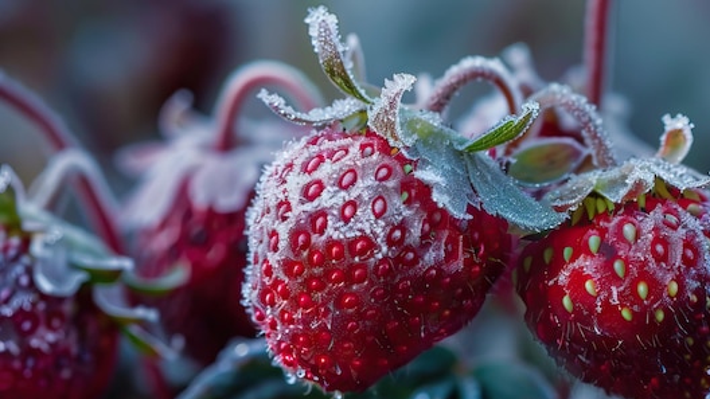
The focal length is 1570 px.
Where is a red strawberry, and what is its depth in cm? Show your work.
Pixel: (206, 210)
Edge pixels: (187, 355), (246, 65)
Size in pixels = √((246 - 187)² + (355 - 65)²) = 296 px
True size ≈ 4.4 cm
Distance from the camera = focal length · true size / size in pixels = 1570 · 4.4 / 296 = 23.3 cm
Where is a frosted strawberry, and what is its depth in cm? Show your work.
Pixel: (375, 229)
Edge pixels: (322, 387), (451, 75)
Size in pixels = √((451 - 322)² + (387 - 75)²) = 338 px
True size ≈ 3.6 cm
Distance from the camera = focal length · true size / size in pixels = 1570 · 3.6 / 338 = 16.7 cm
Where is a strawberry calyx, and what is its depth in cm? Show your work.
Pixel: (428, 130)
Edge pixels: (309, 34), (562, 219)
Size in pixels = √((562 - 309)² + (219 - 34)²) = 313 px
True size ≈ 3.4 cm
Distance from the camera = focal length · true size / size in pixels = 1570 · 3.4 / 313 = 17.1 cm
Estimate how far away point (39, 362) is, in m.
0.204
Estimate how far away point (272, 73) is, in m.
0.224
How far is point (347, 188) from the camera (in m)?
0.167
